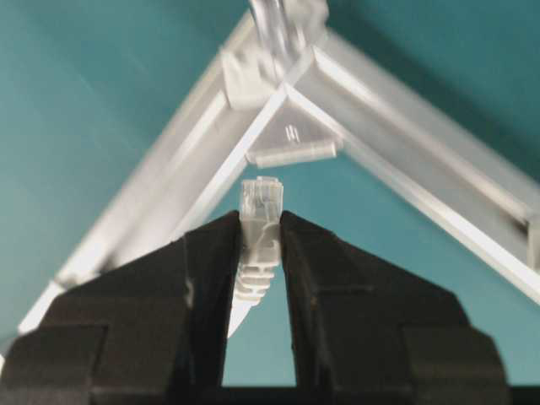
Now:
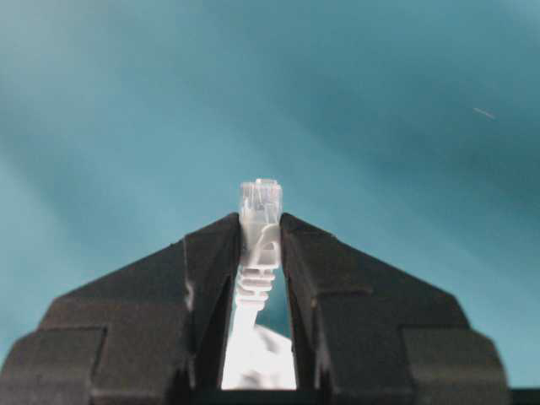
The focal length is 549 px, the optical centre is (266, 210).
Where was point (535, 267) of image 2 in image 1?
out of view
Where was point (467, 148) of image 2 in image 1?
out of view
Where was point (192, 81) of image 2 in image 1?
out of view
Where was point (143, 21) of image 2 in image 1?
out of view
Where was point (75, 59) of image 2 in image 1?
out of view
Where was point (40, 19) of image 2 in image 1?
out of view
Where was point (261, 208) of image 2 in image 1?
moved
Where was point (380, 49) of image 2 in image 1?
out of view
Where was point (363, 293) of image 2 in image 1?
on the gripper
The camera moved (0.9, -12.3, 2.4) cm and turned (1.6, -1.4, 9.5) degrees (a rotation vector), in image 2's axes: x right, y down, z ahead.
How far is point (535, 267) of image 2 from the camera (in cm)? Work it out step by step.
In image 1: out of view, so can't triangulate
Estimated depth ~ 20.7 cm
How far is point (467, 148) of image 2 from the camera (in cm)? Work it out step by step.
In image 1: out of view, so can't triangulate
Estimated depth ~ 21.2 cm
